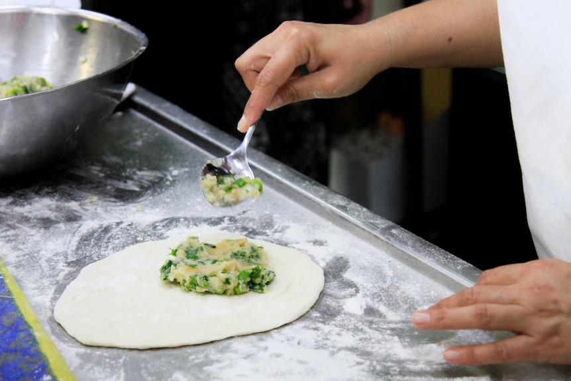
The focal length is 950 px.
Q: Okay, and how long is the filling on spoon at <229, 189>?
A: 47 mm
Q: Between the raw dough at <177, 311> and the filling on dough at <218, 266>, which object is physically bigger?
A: the raw dough
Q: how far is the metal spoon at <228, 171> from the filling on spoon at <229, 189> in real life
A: 23 mm
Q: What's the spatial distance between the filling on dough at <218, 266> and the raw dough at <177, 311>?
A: 45 mm
